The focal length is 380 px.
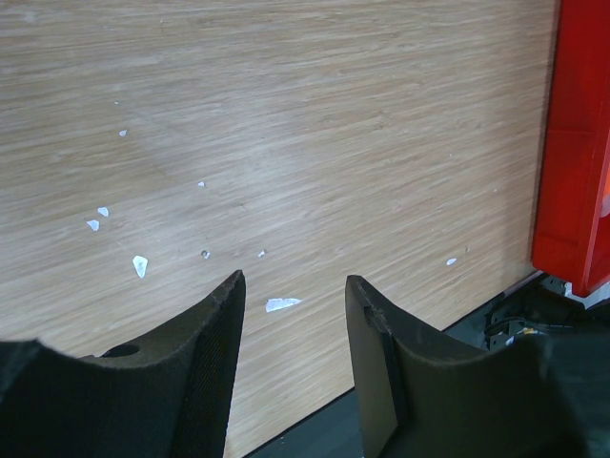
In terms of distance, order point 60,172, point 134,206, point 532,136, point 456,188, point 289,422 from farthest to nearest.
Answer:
point 532,136
point 456,188
point 289,422
point 134,206
point 60,172

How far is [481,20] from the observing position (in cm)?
37.0

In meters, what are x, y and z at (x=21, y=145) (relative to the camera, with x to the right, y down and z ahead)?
(-0.161, -0.048, 0.210)

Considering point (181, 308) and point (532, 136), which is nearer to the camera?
point (181, 308)

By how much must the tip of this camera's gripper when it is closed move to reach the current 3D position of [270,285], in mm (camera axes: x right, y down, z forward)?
(-27, 29, 174)

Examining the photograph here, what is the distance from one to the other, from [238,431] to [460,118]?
383 millimetres

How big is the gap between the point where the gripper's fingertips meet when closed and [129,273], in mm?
162

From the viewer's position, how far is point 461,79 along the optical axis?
0.377m

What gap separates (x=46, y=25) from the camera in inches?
7.94

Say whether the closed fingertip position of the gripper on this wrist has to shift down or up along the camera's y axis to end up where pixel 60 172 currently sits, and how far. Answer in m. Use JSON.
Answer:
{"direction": "up", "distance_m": 0.054}

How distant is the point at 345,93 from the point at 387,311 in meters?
0.249

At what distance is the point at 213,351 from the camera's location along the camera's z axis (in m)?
0.091

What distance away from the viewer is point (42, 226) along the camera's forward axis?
225 millimetres

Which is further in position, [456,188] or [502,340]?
[502,340]

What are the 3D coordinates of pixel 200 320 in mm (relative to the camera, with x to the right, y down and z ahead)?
(-27, 23, 95)

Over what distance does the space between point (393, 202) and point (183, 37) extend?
23.4cm

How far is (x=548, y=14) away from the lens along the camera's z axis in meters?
0.422

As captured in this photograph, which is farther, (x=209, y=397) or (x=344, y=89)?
(x=344, y=89)

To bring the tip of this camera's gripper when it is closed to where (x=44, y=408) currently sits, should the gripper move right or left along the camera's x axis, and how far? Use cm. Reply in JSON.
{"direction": "left", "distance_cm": 2.2}

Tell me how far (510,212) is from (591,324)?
17.6 centimetres

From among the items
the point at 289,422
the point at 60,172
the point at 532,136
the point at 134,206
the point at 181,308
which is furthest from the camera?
the point at 532,136

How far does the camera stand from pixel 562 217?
48.5cm

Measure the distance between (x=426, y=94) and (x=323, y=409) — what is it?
34.0 cm

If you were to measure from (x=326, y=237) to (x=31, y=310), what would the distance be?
0.224m

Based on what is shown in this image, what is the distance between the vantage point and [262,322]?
1.080ft

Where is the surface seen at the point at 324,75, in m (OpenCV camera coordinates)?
(0.015, -0.123, 0.296)

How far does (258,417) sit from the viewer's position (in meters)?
0.356
